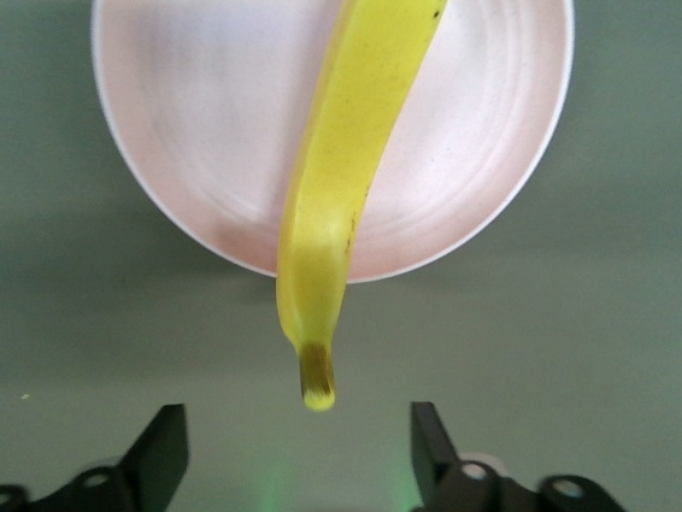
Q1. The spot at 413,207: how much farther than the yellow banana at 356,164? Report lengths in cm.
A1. 4.6 centimetres

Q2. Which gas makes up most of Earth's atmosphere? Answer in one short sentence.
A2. Nitrogen makes up most of Earth's atmosphere.

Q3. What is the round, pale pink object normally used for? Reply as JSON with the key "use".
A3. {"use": "holding or serving food"}

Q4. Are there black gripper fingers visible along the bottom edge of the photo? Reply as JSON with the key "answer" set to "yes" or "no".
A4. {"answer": "yes"}

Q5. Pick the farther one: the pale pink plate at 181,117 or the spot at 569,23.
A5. the pale pink plate at 181,117

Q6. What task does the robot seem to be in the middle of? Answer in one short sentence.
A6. The robot seems to be picking up a banana from a plate or placing it there.

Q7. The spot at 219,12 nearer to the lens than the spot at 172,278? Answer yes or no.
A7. yes

